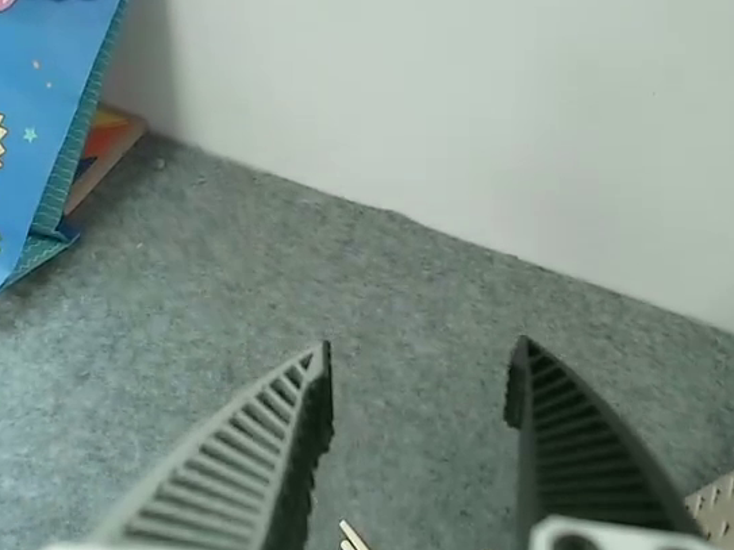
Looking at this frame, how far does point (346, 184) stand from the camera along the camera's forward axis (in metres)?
0.53

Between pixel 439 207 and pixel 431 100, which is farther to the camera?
pixel 439 207

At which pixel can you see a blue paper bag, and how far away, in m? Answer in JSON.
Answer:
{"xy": [18, 97], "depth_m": 0.403}

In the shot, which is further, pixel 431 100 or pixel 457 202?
pixel 457 202

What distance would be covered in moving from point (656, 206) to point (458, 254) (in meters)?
0.16

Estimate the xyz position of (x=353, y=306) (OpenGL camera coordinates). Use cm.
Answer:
(-1.0, -2.4, -47.2)

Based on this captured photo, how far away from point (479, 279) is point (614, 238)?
4.36 inches

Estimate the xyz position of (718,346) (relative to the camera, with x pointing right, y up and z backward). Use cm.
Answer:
(29.1, -5.9, -50.3)

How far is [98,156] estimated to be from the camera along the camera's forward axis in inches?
20.07

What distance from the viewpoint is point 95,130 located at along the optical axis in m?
0.52

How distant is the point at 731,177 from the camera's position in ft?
1.35

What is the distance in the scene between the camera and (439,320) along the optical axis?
1.561 ft

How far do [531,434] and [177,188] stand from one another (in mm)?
466

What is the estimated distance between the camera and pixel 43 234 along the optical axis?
44.6cm

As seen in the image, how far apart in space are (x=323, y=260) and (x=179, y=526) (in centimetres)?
41.3

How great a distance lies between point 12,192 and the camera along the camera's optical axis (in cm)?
40.9

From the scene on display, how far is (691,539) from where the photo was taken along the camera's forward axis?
0.08 metres

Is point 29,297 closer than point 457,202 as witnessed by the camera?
Yes
